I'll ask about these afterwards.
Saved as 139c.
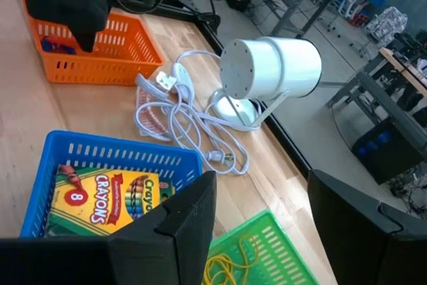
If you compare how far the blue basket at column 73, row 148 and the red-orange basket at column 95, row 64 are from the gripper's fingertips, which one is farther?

the red-orange basket

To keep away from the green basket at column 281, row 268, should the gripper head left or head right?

left

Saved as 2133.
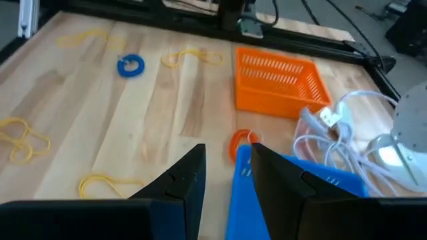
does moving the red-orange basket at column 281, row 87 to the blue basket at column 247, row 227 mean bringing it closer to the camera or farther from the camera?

closer

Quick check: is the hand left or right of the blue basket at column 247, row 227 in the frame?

left

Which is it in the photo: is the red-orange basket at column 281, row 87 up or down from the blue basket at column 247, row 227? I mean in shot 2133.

up

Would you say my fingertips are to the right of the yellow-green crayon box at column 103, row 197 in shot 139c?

yep

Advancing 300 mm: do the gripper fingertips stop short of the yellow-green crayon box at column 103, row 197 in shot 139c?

nope

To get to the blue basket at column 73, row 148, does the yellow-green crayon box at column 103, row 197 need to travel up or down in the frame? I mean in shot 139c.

up

